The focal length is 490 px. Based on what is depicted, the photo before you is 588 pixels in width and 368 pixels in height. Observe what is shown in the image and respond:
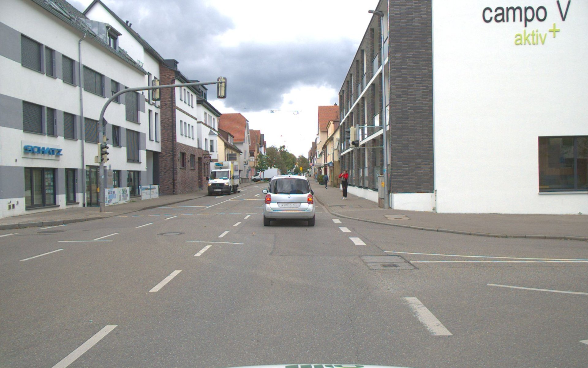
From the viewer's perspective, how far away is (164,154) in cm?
4268

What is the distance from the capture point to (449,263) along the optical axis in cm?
868

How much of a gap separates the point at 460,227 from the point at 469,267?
303 inches

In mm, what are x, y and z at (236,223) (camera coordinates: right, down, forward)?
(-2112, 1356, 16665)

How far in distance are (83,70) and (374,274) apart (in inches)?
977

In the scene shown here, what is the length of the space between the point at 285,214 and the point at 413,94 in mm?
9159

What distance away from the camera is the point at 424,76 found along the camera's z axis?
21.0 metres

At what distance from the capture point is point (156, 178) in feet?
139

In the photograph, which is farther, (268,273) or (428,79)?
(428,79)

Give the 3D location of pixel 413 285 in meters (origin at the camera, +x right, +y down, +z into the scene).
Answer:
(1.63, 1.41, 7.02)

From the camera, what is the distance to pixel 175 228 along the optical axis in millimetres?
14943

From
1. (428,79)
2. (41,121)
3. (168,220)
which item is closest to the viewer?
(168,220)

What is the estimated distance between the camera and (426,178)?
20985 mm

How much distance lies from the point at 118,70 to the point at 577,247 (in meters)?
29.4

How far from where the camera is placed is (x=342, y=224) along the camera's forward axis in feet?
54.0

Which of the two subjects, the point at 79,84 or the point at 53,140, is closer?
the point at 53,140

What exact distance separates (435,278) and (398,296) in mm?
1305

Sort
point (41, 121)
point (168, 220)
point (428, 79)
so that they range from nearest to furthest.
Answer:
point (168, 220) → point (428, 79) → point (41, 121)

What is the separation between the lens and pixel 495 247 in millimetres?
11089

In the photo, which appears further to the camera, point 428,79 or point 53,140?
point 53,140

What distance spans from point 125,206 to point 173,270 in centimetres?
2085

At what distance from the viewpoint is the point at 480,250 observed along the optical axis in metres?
10.4

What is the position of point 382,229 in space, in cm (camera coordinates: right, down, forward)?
(253, 141, 1496)
